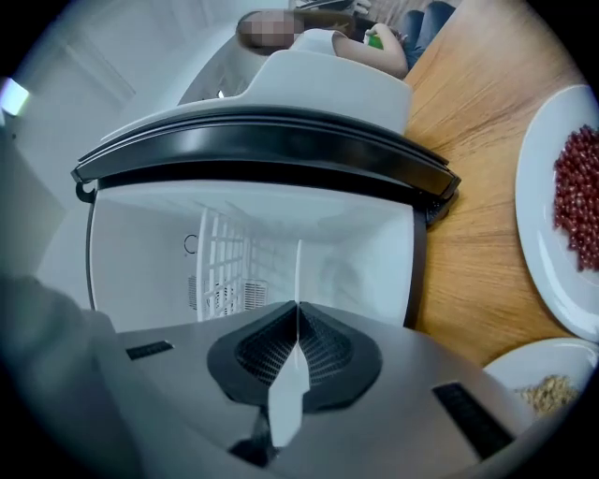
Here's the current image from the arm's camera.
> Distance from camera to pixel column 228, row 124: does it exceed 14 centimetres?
no
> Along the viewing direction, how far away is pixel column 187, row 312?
The camera is separated from pixel column 187, row 312 by 28.1 centimetres.
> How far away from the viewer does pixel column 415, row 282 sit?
The camera's distance to pixel column 415, row 282 comes out to 11.8 centimetres.
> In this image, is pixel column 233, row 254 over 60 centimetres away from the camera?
no
